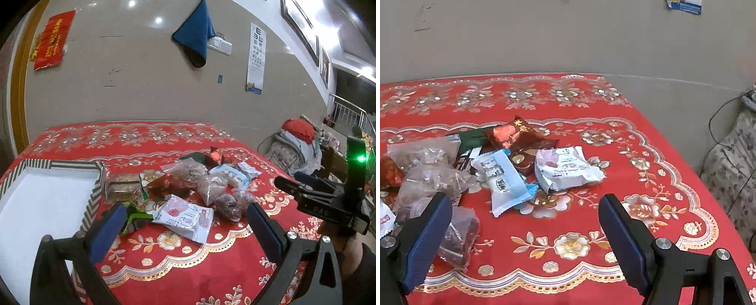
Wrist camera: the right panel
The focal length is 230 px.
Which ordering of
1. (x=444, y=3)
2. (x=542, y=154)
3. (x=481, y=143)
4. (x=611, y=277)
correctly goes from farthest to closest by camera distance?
(x=444, y=3) > (x=481, y=143) > (x=542, y=154) > (x=611, y=277)

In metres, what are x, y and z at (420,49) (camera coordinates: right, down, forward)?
(-0.426, -0.308, 0.525)

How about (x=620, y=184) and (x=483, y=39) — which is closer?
(x=620, y=184)

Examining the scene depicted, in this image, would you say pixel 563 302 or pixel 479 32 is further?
pixel 479 32

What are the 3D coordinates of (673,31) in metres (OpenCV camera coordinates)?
(0.386, -0.401, 0.660)

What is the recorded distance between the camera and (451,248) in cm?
13.9

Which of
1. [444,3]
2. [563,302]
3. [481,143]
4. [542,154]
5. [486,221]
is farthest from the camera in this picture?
[444,3]

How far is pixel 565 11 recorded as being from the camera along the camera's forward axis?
0.569 m

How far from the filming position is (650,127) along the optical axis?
39.0 cm

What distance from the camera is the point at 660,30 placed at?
0.651 m

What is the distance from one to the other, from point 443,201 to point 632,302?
151 millimetres

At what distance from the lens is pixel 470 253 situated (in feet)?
0.538

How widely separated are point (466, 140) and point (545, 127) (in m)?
0.128

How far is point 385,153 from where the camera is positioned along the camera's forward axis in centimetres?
25.5

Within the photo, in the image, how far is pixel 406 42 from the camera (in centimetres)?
49.9

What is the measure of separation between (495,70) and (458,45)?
135mm

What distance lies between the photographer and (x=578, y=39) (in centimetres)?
62.3

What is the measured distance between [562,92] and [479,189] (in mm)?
335

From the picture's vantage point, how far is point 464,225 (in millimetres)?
153

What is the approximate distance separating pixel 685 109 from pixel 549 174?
0.813m

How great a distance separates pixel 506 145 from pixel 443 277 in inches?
6.80

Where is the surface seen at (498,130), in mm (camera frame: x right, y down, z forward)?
(-87, -28, 280)

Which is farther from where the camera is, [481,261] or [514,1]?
[514,1]
